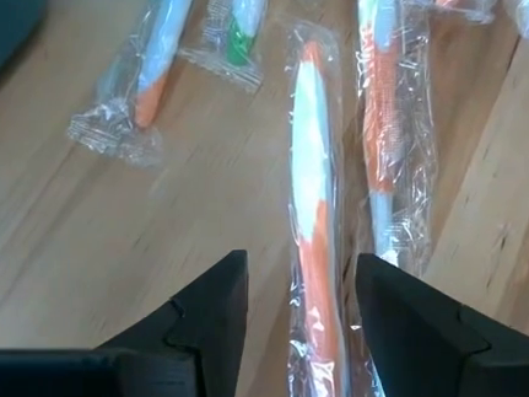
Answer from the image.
Prompt: How much more forward travel do the fingers need to be level with the orange-and-white wrapped toothbrush at pixel 314,216 (inches)? No need to be exact. Tell me briefly.
Response: It's 1 inch.

